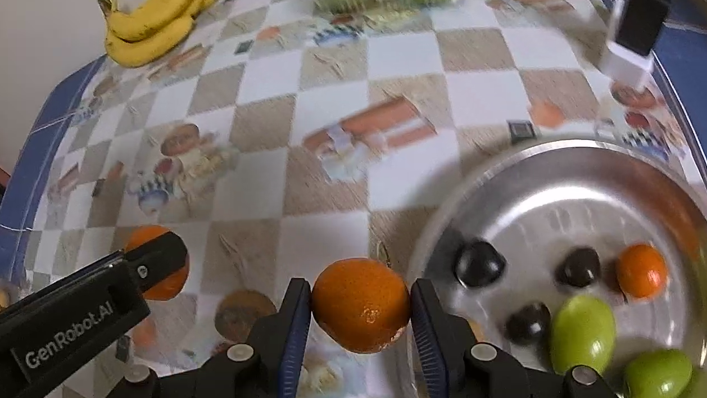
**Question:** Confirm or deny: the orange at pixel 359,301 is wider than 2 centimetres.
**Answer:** Yes.

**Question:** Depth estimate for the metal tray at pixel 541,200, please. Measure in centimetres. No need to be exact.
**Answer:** Estimated at 21 centimetres.

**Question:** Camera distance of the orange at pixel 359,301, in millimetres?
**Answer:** It's about 109 millimetres away.

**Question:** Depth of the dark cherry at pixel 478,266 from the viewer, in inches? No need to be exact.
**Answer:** Its depth is about 7 inches.

